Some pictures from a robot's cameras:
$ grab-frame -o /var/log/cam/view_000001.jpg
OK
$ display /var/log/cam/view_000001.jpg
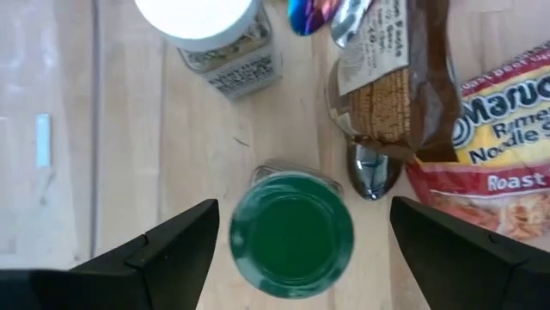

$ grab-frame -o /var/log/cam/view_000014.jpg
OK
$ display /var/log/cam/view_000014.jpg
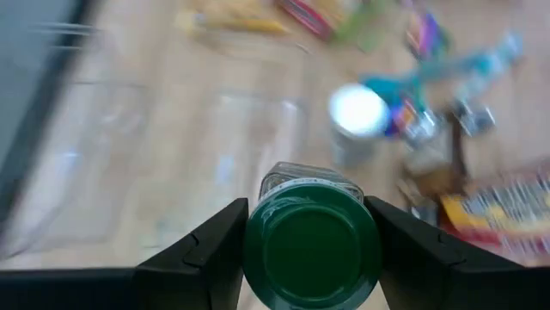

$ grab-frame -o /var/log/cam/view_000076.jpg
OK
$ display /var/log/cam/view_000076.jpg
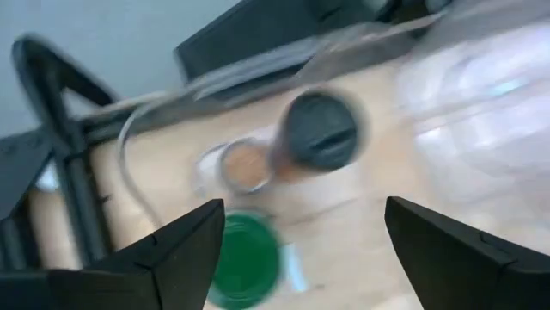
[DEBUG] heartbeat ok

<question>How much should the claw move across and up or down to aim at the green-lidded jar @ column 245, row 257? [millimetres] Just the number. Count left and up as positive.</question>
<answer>(25, -30)</answer>
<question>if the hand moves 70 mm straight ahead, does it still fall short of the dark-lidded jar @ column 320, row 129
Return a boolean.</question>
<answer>False</answer>
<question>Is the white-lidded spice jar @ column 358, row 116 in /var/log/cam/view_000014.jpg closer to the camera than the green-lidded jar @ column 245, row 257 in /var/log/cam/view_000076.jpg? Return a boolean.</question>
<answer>False</answer>
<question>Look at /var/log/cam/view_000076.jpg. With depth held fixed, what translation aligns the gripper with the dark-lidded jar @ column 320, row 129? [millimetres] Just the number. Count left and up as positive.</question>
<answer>(-11, 22)</answer>
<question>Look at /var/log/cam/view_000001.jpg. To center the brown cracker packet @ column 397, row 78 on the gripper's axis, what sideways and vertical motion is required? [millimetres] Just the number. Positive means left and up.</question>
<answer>(-34, 48)</answer>
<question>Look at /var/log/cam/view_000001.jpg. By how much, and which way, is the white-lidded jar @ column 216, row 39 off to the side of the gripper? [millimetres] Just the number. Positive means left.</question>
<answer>32</answer>
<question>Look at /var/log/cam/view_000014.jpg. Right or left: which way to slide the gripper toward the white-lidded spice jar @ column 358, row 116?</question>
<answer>right</answer>
